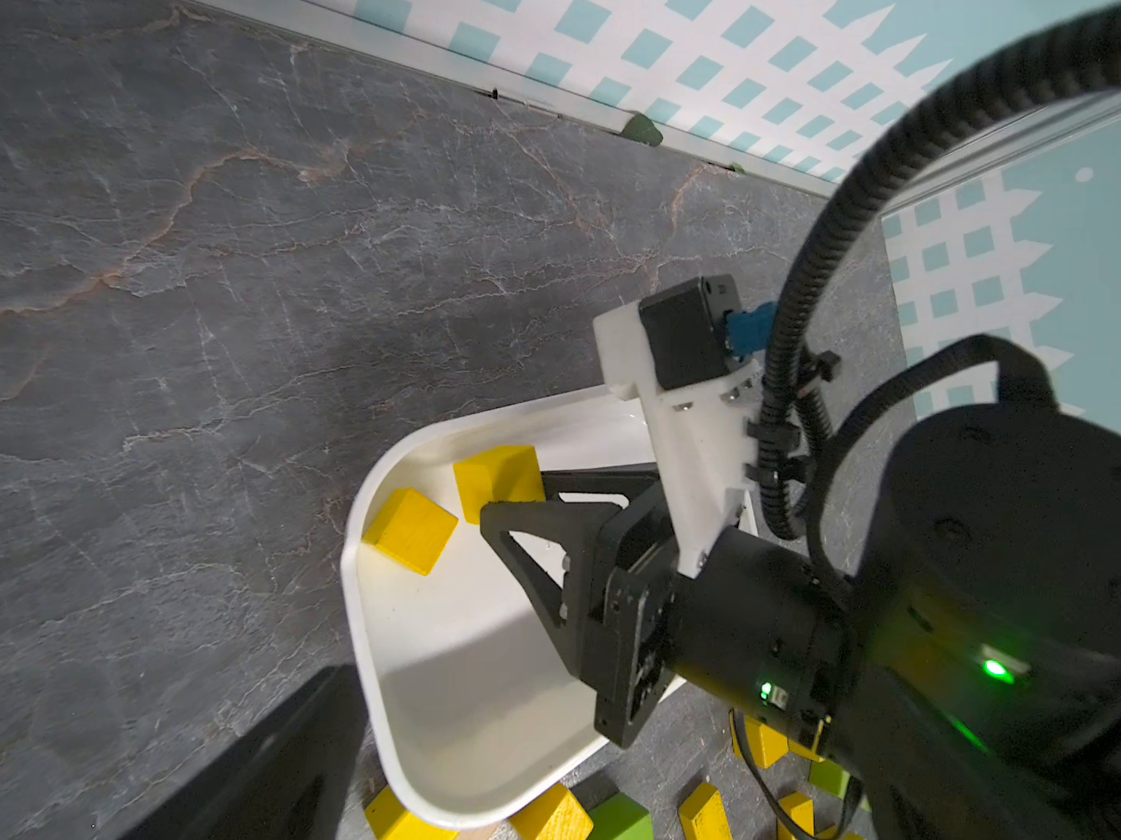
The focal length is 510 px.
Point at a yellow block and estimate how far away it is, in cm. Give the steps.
Pixel: (501, 473)
Edge pixels: (459, 496), (538, 466)
Apparent size = sqrt((538 - 459)**2 + (496 - 466)**2) = 85 px
Physical size ~ 4.1 cm
Depth = focal length * physical size / apparent size = 510 * 4.1 / 85 = 24.6 cm
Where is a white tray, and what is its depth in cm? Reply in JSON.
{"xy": [481, 710], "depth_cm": 28.1}
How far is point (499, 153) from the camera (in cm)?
34.1
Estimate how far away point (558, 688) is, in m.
0.30
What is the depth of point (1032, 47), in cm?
7.0
